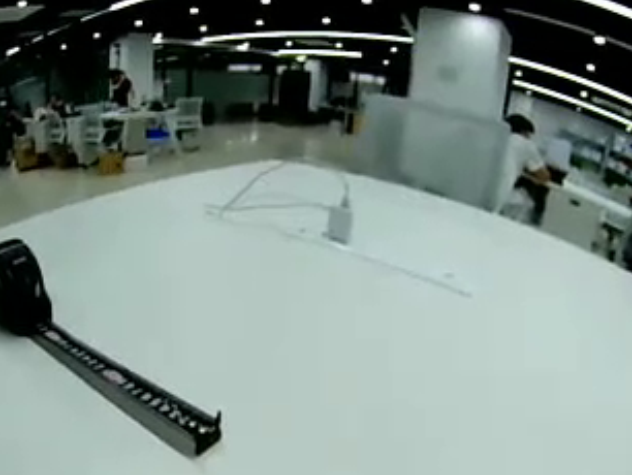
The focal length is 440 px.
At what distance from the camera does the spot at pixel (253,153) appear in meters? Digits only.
4.69
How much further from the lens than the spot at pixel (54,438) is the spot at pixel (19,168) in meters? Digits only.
3.76
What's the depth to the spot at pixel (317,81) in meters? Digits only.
5.62
